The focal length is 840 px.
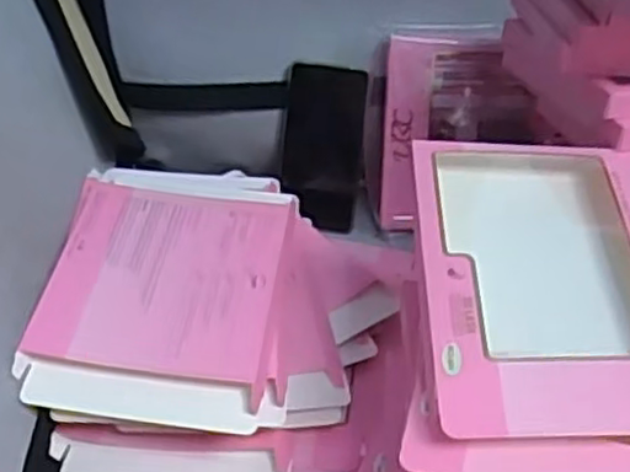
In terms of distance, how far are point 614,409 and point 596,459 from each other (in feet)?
0.087

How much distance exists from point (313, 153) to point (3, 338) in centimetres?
35.7

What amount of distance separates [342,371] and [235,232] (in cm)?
13.8

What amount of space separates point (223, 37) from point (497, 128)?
27.6cm

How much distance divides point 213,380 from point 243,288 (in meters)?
0.081

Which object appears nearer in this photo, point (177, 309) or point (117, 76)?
point (177, 309)

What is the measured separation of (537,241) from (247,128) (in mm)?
351

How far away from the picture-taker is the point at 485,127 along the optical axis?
0.824m

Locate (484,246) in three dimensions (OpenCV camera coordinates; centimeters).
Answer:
(11.1, 0.7, 55.4)

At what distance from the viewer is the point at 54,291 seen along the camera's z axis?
591 mm

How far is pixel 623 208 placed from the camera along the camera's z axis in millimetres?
510

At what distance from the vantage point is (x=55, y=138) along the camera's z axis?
67.3cm

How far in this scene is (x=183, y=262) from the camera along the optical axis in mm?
630

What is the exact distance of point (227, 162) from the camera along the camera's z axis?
2.687 feet

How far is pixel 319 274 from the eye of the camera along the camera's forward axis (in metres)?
0.686

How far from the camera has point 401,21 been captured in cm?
76.3

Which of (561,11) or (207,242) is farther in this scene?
(207,242)

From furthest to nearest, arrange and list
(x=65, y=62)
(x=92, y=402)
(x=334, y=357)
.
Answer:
(x=65, y=62), (x=334, y=357), (x=92, y=402)

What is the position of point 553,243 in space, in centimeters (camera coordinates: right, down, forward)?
(15.0, 0.5, 53.3)

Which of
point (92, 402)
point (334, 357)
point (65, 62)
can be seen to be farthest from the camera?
point (65, 62)

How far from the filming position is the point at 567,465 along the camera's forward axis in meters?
0.426

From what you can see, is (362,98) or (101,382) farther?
(362,98)

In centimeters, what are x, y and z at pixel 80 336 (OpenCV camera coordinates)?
(-16.1, 6.9, 57.2)
